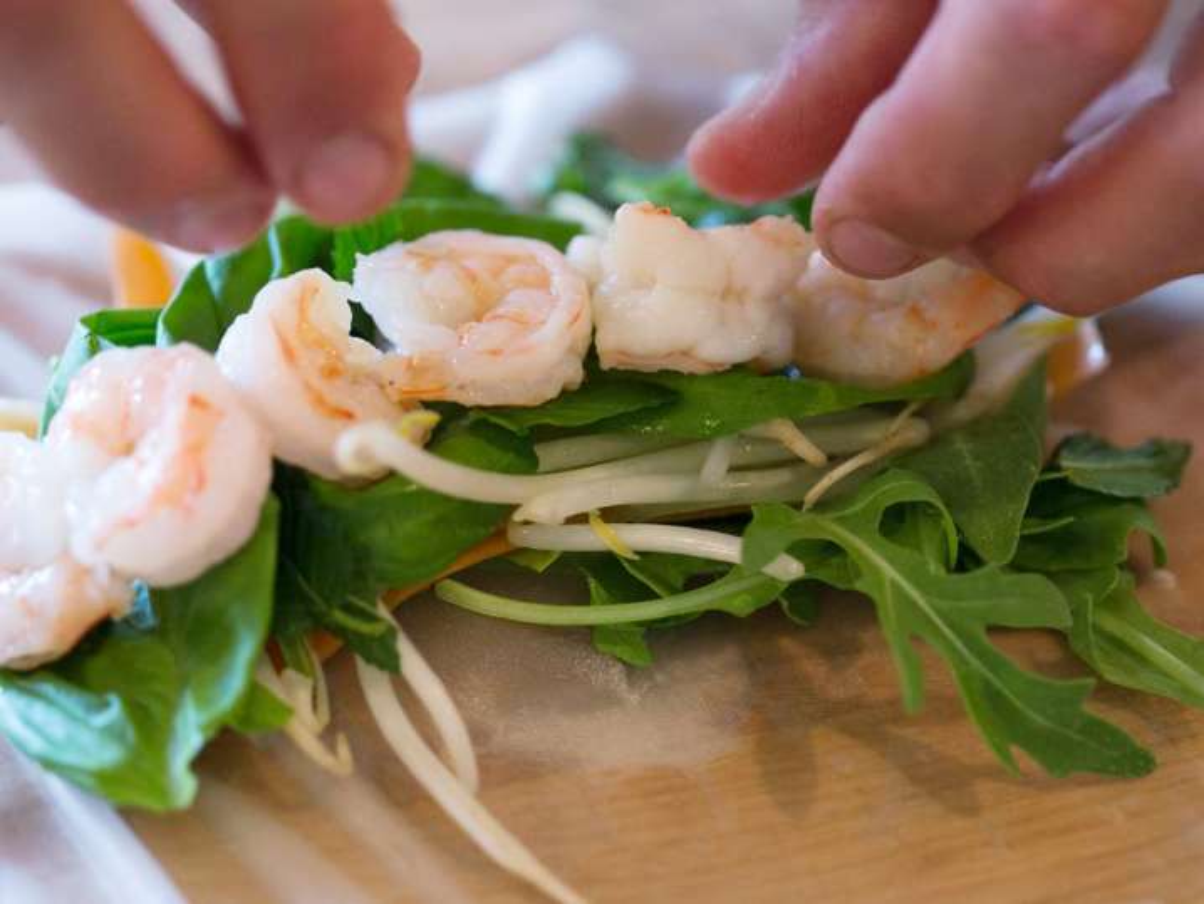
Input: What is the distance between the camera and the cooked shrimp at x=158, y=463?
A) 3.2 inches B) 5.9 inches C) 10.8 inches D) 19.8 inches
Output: C
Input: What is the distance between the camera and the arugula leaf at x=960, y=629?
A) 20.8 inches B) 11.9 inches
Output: B
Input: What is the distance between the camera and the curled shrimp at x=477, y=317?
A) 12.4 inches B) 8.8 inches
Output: A
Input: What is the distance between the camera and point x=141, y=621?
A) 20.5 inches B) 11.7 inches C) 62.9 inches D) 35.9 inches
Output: B
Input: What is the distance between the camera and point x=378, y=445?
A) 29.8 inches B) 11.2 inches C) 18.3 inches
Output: B
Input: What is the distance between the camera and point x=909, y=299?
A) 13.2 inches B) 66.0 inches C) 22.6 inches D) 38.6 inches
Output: A
